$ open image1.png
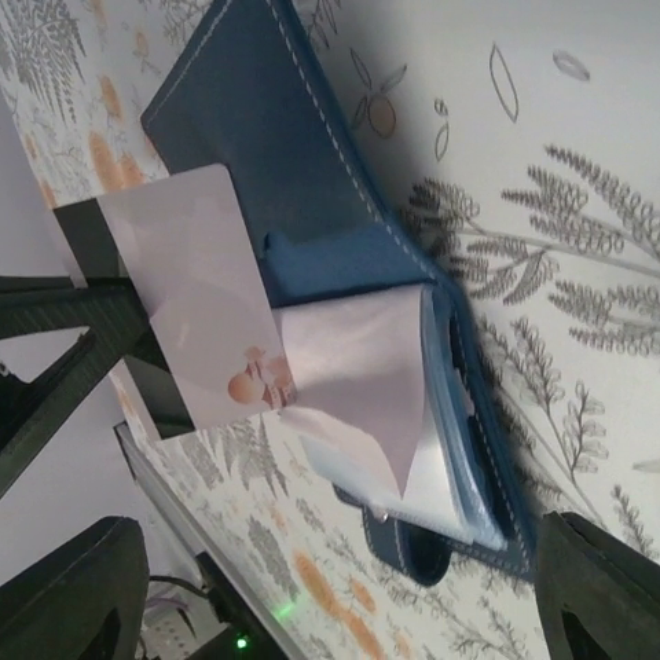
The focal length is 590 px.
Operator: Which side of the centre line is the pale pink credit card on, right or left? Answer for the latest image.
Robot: left
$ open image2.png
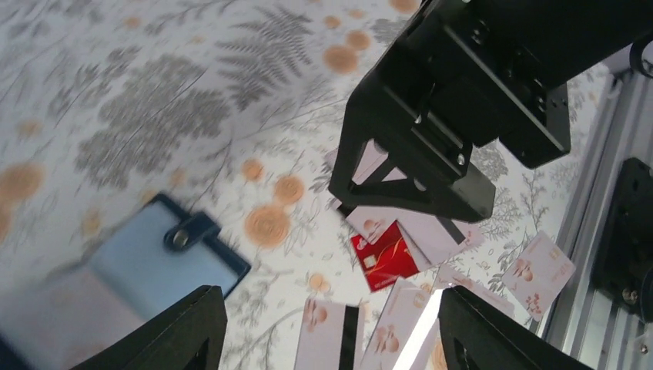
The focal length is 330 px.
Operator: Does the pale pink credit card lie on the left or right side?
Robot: right
